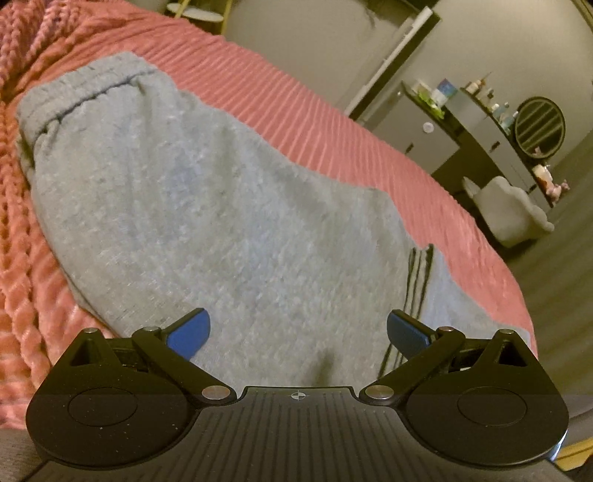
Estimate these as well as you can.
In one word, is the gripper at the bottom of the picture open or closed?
Open
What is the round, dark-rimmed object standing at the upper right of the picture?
It is a round mirror standing on the dressing table.
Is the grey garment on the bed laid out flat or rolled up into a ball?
Laid out flat
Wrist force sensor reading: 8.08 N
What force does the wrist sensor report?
The wrist sensor reports a force of 8.08 N.
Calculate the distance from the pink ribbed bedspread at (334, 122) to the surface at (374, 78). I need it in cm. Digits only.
114.4
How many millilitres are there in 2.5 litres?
There are 2500 millilitres in 2.5 litres.
